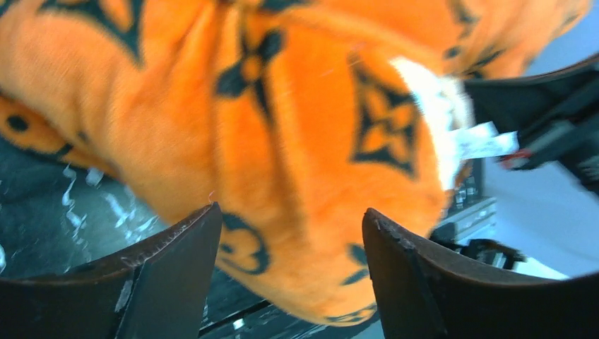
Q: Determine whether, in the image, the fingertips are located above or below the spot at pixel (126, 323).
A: Above.
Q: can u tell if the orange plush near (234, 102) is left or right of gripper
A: Left.
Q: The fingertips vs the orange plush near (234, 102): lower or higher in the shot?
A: Lower.
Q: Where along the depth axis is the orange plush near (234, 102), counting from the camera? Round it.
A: Around 6in.
